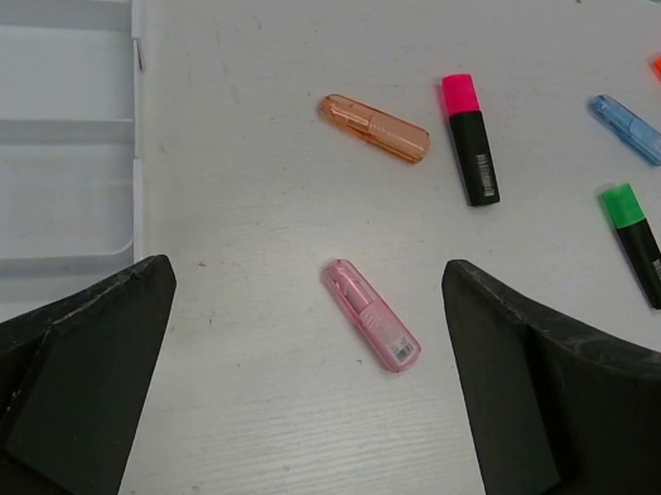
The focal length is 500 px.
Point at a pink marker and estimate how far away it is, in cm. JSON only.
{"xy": [396, 347], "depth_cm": 32.4}
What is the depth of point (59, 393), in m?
0.089
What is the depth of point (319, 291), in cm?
33.3
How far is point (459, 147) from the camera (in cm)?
38.0
